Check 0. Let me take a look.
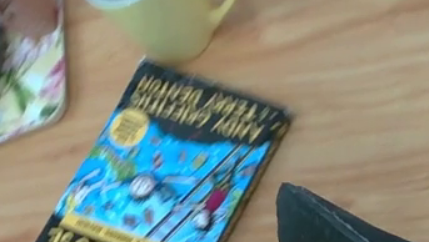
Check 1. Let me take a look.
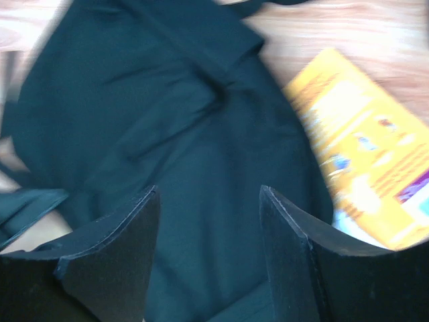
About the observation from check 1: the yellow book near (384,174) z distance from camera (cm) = 29.4
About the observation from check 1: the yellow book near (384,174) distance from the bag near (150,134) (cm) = 26.8
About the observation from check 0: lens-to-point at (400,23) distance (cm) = 41.1
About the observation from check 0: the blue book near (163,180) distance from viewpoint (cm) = 39.1
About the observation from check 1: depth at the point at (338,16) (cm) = 31.8
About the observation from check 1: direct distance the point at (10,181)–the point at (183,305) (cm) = 34.4
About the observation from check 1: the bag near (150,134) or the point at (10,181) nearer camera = bag near (150,134)
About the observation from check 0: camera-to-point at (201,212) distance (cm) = 37.2
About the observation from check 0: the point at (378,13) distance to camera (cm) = 42.0
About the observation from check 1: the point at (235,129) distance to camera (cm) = 33.0
